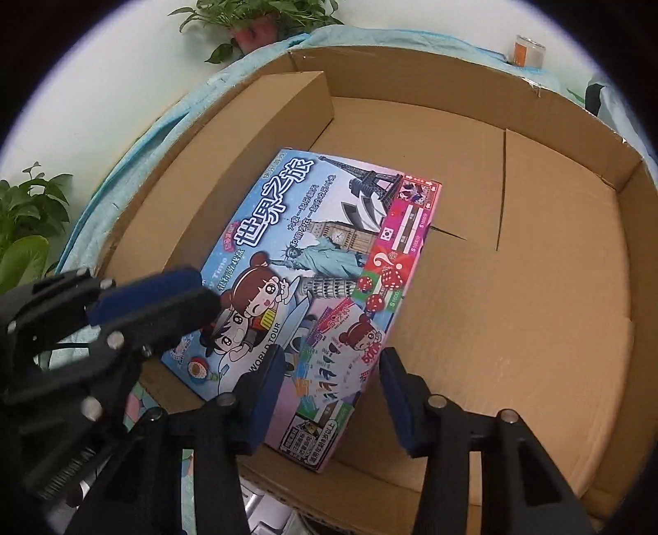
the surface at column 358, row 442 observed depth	0.126 meters
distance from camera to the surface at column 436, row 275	0.157 meters
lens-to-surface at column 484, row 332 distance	0.137 meters
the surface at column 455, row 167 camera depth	0.188 meters
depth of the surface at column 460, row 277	0.153 meters
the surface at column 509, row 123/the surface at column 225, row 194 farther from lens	The surface at column 509, row 123
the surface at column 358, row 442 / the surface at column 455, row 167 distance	0.226 meters
